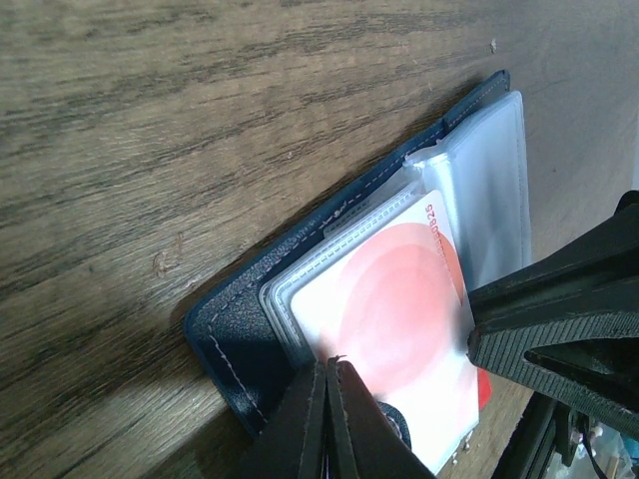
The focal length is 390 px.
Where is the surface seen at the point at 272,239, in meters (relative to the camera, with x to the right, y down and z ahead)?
(-0.012, -0.001, 0.089)

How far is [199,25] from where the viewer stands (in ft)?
0.235

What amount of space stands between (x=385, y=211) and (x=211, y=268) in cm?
4.6

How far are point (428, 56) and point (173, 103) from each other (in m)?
0.092

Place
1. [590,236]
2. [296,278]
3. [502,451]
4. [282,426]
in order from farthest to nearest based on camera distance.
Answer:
[502,451]
[590,236]
[296,278]
[282,426]

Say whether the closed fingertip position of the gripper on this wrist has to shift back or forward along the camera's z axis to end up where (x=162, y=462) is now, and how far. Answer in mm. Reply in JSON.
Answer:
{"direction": "back", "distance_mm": 20}

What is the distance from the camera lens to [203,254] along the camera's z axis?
77 millimetres

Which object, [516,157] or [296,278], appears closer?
[296,278]

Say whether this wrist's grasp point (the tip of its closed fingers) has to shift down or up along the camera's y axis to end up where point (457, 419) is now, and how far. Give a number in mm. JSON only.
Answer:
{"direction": "down", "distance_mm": 27}

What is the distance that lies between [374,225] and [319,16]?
0.051 meters

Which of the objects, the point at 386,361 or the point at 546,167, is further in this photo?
the point at 546,167

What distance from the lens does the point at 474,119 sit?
0.131 m

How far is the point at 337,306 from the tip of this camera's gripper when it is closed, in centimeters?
2.0

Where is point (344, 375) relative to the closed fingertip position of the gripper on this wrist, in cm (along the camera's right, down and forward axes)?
(0.4, -0.7, -1.4)

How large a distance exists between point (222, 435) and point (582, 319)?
0.324 ft

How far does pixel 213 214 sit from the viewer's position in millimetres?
78

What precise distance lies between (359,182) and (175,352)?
0.061 m

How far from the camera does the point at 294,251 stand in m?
0.090

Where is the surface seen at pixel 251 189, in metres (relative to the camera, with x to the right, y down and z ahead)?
(-0.015, -0.011, 0.084)

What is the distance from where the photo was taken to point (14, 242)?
56 millimetres

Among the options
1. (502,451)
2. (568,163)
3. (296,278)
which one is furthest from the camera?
(568,163)

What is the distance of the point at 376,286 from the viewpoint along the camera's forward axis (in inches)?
3.95

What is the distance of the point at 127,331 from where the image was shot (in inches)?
2.68

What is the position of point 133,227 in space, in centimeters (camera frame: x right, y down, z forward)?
(-3.3, -0.3, 6.7)

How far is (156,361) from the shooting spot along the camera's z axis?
0.072m

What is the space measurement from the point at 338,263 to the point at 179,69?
0.051 meters

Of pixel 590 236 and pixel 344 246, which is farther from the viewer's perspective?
pixel 590 236
